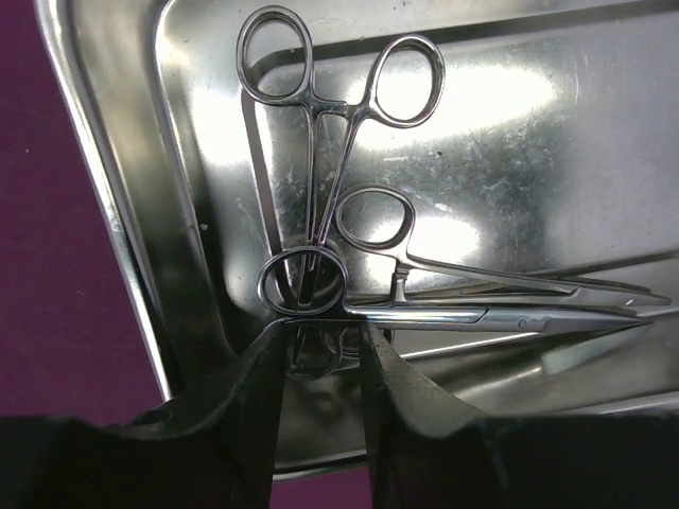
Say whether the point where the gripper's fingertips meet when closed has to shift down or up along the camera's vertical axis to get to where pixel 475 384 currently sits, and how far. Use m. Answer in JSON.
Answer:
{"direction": "down", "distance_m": 0.027}

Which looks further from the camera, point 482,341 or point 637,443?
point 482,341

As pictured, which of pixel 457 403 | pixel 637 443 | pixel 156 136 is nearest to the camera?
pixel 637 443

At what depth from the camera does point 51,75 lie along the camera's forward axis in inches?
5.03

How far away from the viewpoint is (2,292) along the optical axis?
0.487ft

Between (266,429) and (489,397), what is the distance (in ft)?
0.34

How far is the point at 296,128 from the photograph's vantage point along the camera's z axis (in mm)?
137

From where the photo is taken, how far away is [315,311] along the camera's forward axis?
0.15 meters

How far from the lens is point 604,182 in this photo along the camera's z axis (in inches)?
6.04

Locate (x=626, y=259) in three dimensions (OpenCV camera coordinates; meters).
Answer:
(0.112, 0.001, 0.164)

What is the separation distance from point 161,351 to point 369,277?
7.5cm

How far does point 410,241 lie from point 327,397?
0.224 ft

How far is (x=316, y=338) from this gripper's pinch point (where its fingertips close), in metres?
0.008

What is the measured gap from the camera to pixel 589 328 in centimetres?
16.5

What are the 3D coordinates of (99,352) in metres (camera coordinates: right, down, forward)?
(-0.096, 0.037, 0.159)

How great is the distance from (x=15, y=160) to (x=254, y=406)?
0.393 feet

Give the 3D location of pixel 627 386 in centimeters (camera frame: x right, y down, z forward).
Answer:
(11.9, 5.4, 17.3)

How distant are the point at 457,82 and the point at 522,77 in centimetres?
2.3

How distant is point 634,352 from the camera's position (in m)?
0.17

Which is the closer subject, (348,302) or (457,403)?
(457,403)

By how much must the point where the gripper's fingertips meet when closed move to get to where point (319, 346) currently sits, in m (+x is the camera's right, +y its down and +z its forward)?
(-0.002, 0.009, 0.007)

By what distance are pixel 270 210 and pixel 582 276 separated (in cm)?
12.5

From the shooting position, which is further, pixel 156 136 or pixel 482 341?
pixel 482 341

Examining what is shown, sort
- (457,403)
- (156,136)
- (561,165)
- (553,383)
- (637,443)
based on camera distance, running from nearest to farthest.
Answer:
(637,443) < (457,403) < (156,136) < (561,165) < (553,383)

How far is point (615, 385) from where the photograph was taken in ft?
0.57

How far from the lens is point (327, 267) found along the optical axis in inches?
5.89

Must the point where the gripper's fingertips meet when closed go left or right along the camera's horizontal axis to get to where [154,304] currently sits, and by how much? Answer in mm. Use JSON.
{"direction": "left", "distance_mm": 49}
